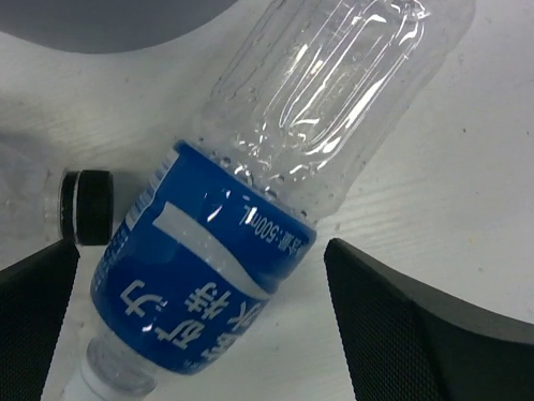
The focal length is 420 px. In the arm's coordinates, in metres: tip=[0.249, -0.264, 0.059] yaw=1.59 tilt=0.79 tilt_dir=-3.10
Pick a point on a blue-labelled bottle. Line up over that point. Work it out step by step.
Blue-labelled bottle: at (367, 16)
Where the gripper would land: (195, 268)
Offset right in the picture ≈ 0.073 m
Offset up in the picture ≈ 0.104 m
Picture right, in the arm's axes = (cos(yaw), sin(yaw)) = (cos(1.59), sin(1.59)) = (-0.019, 1.000)
Picture up, in the arm's axes = (-sin(yaw), cos(yaw)) = (-1.000, -0.019)
Move = offset right × picture right + offset up × picture up = 0.073 × (-0.019, 1.000) + 0.104 × (-1.000, -0.019) = (-0.105, 0.071) m
Goal = tip + move = (0.249, -0.264) + (-0.105, 0.071) = (0.144, -0.193) m
Length of the move = √((-0.105)² + 0.071²) = 0.127 m
Already lined up (within 0.02 m)? 0.127 ≥ 0.02, so no
